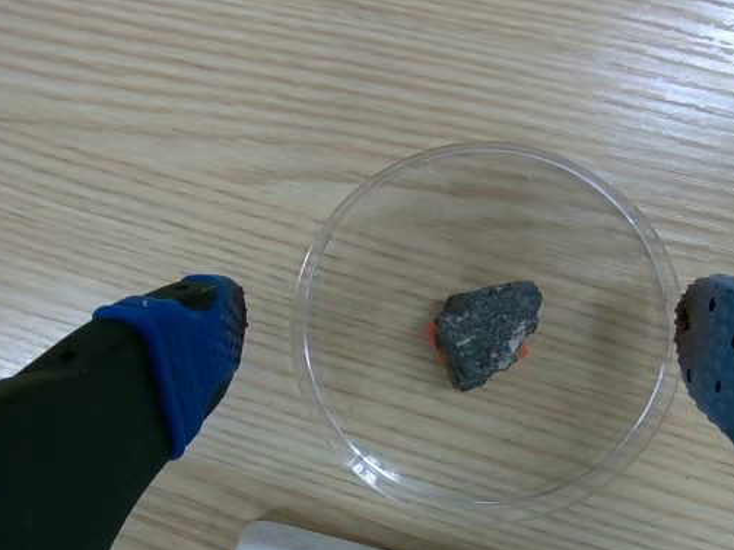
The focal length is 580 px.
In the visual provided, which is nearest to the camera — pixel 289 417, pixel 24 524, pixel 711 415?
pixel 24 524

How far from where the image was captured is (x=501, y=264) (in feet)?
0.463

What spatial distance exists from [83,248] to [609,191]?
0.139 m

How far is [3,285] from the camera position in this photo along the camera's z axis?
169 mm

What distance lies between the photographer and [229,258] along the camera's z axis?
155 millimetres

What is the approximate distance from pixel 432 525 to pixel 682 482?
66mm

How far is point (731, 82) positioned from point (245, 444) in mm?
153

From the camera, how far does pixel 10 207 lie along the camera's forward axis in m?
0.165

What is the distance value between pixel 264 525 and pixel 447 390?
2.43 inches

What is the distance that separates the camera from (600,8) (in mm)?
130

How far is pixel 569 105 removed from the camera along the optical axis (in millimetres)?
134

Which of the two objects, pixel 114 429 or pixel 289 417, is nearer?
pixel 114 429

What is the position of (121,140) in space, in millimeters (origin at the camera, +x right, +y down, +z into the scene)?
(-64, -35, 157)

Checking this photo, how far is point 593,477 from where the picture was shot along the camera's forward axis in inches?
5.61

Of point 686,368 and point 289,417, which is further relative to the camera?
point 289,417

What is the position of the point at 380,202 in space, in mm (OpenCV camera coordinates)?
(4, -18, 145)

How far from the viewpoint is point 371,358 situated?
150 mm

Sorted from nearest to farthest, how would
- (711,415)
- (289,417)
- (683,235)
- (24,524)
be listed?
(24,524) < (711,415) < (683,235) < (289,417)

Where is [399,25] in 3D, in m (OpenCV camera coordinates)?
(0.008, -0.060, 0.140)

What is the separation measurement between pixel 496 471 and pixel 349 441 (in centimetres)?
4.0

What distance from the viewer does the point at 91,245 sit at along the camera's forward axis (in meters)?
0.162

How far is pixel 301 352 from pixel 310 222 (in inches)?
1.35
